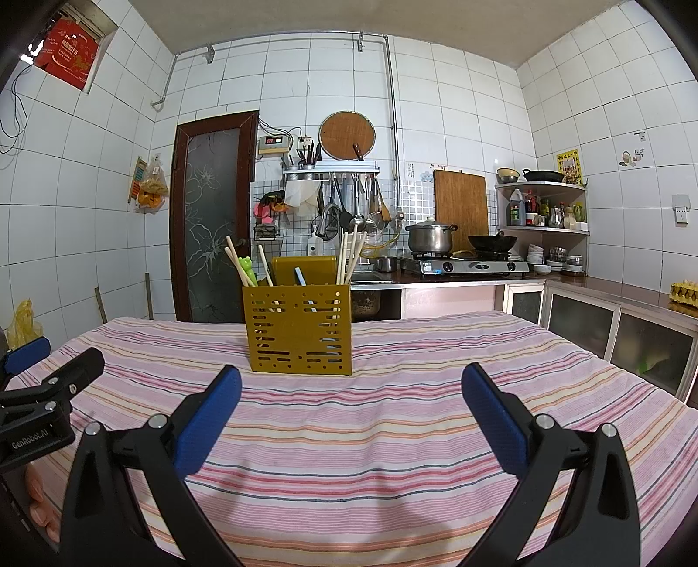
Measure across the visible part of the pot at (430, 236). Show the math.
True size ~ 23.7 cm
Edges: (408, 239), (452, 238)
Size in pixels = sqrt((452 - 408)**2 + (239 - 238)**2) = 44 px
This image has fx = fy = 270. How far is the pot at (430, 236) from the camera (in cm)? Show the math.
Distance from the camera = focal length * true size / size in pixels = 270 * 23.7 / 44 = 145.4 cm
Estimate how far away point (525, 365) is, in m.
0.327
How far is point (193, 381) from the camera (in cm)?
31.7
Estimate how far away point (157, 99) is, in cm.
128.2
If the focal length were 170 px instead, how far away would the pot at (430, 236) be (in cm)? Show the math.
Distance from the camera = focal length * true size / size in pixels = 170 * 23.7 / 44 = 91.6 cm
